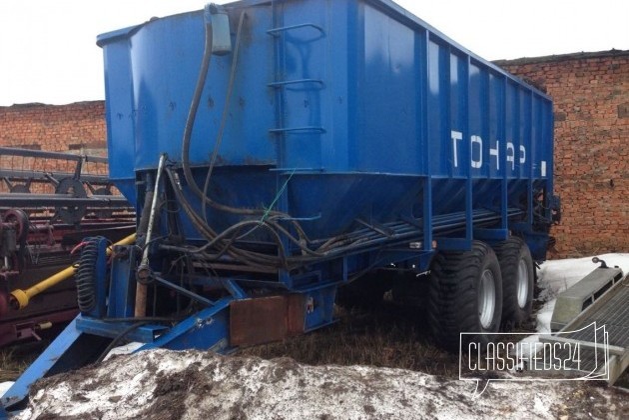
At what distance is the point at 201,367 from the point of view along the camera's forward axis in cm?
334

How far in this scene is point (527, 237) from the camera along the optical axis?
852 centimetres

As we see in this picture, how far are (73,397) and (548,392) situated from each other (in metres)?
2.59

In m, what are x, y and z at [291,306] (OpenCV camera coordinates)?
(-0.17, 0.68, 4.29)

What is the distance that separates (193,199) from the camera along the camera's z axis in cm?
445

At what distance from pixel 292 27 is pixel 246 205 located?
4.17 ft

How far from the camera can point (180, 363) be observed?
338 cm

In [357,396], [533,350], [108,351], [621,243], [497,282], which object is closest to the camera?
[357,396]

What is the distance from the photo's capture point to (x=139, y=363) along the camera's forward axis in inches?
136

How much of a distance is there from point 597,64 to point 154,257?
29.6ft

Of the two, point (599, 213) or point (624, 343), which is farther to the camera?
point (599, 213)

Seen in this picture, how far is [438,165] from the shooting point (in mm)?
5254

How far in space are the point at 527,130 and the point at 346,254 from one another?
4.47 meters

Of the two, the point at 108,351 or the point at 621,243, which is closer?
the point at 108,351

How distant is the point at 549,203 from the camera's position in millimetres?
9047

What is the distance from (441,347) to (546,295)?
3525mm

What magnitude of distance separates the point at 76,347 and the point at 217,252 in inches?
45.8

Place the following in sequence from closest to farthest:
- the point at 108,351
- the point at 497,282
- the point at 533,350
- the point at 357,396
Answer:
the point at 357,396
the point at 108,351
the point at 533,350
the point at 497,282

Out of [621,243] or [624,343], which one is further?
[621,243]

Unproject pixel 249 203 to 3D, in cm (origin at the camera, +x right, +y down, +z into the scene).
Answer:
(-47, -5, 434)

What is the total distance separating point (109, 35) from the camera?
195 inches

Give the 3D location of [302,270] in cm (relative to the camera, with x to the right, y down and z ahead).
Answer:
(-9, 44, 442)

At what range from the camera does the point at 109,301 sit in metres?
4.21
